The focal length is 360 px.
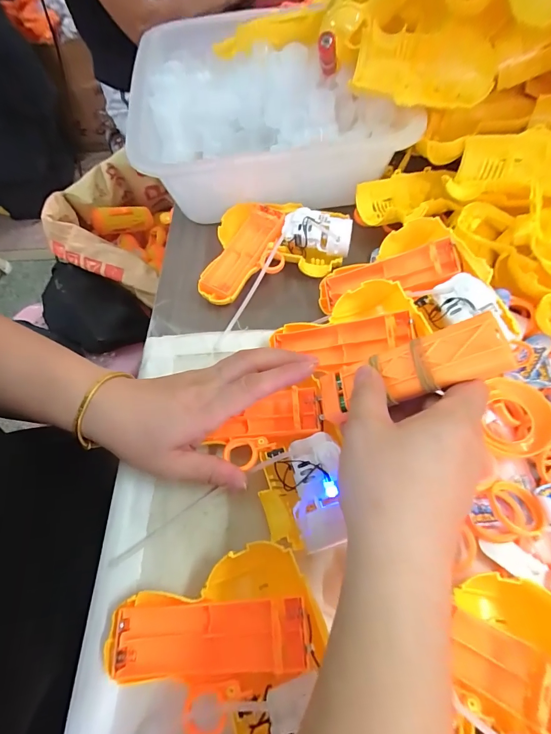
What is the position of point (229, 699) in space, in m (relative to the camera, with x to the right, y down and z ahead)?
(-0.023, 0.168, 0.183)

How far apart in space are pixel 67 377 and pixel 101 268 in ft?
1.653

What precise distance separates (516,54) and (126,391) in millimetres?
457

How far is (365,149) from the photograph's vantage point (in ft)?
1.109

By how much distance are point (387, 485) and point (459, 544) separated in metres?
0.129

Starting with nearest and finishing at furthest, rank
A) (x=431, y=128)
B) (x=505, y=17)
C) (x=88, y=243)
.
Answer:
(x=505, y=17), (x=431, y=128), (x=88, y=243)

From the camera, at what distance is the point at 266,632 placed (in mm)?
199

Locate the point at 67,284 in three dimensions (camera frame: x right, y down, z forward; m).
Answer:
(-0.418, -0.165, 0.725)

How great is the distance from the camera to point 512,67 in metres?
0.343

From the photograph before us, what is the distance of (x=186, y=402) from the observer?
0.764 feet

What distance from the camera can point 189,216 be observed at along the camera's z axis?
0.418 meters

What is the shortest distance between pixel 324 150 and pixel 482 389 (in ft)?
0.839

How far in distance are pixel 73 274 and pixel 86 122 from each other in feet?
4.925

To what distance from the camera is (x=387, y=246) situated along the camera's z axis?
1.096 feet

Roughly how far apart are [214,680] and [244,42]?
0.666 meters

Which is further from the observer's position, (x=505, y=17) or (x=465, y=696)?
(x=505, y=17)

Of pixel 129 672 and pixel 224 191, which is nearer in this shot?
pixel 129 672

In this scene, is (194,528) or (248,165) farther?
(248,165)

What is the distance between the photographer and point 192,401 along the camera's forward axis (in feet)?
0.766

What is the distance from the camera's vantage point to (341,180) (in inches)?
14.78

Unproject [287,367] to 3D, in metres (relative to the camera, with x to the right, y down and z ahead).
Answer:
(0.008, 0.000, 0.234)

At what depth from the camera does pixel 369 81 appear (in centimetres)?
36.6

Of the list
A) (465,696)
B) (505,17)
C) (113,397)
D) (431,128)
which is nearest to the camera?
(465,696)
